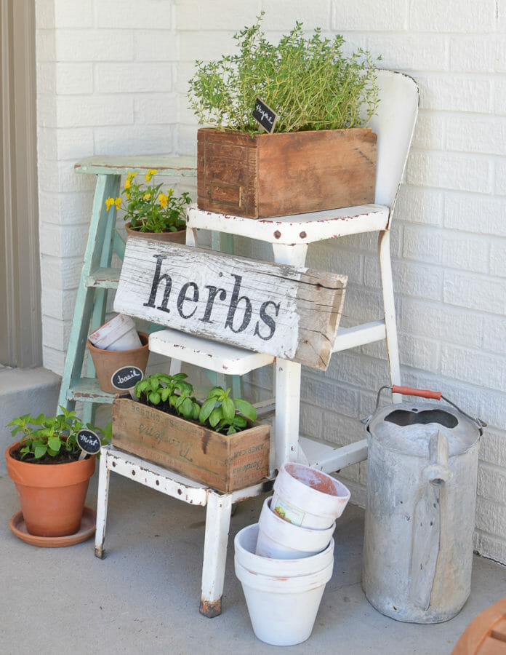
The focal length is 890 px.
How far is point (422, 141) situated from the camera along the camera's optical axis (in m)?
2.39

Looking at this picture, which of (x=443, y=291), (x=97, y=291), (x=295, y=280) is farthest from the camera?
(x=97, y=291)

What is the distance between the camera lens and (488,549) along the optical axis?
2441mm

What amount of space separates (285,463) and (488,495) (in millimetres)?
642

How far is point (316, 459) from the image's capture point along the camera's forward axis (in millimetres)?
2303

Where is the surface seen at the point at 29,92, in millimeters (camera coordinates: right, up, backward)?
(-726, 761, -2879)

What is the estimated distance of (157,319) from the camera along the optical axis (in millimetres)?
2270

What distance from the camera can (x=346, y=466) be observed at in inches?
101

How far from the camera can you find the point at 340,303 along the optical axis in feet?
6.54

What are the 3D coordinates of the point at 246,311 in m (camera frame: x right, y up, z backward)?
(-0.02, 0.04, -2.11)

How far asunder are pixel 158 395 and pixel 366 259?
2.46 feet

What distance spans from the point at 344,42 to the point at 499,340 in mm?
929

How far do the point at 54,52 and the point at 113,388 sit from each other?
1072 mm

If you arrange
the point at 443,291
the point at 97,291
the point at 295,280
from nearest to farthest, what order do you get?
the point at 295,280 → the point at 443,291 → the point at 97,291

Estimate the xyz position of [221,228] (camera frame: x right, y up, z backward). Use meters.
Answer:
(-0.08, 0.24, -2.19)

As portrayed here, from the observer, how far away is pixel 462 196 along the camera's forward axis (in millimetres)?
2328

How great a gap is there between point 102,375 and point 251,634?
937mm

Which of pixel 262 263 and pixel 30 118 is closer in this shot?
pixel 262 263

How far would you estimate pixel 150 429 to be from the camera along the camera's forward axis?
2256 mm

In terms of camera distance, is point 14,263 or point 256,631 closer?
point 256,631

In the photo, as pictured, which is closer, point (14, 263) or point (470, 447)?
point (470, 447)

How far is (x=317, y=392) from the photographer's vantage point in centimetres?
282

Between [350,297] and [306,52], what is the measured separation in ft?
2.35
